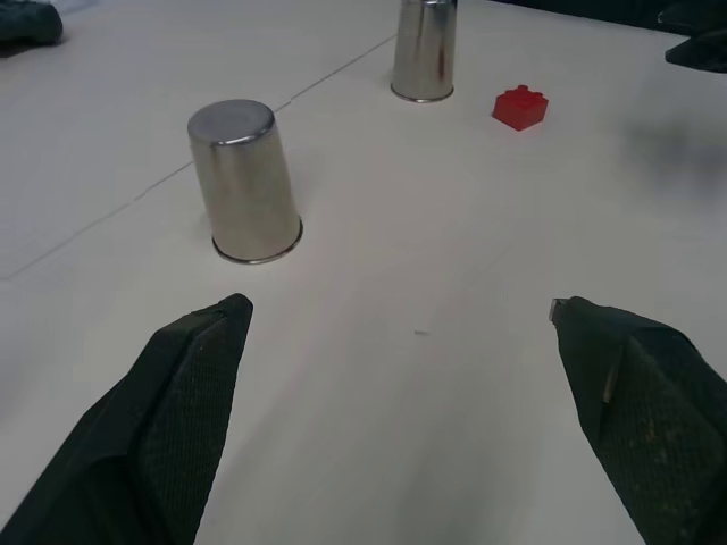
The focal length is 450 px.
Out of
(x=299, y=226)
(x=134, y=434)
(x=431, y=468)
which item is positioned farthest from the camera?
(x=299, y=226)

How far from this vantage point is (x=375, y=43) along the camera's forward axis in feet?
1.557

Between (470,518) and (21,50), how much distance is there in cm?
61.1

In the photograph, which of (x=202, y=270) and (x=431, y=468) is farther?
(x=202, y=270)

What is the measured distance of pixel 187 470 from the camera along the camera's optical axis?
6.8 centimetres

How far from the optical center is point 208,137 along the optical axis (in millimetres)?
217

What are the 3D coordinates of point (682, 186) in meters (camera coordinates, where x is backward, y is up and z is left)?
(-0.309, 0.061, -0.223)

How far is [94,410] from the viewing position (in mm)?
64

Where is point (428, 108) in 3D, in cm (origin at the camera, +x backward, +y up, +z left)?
(-38.8, 14.4, -5.7)

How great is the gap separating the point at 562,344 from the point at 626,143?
0.319m

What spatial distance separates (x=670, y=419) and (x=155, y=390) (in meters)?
0.074

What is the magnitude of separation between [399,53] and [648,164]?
218mm

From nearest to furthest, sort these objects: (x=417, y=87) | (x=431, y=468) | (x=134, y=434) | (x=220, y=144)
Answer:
1. (x=134, y=434)
2. (x=431, y=468)
3. (x=220, y=144)
4. (x=417, y=87)

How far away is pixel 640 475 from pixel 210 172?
21.8 cm

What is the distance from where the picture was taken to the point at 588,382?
84mm

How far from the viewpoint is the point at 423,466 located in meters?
0.166

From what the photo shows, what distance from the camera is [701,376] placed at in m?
0.063

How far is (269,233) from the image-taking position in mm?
258

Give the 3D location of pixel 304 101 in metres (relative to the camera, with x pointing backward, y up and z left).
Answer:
(-0.398, 0.154, 0.052)

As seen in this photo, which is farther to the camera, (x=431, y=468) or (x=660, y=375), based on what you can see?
(x=431, y=468)

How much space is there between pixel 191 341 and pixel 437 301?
7.16 inches

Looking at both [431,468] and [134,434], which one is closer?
[134,434]

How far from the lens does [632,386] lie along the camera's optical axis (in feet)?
0.233
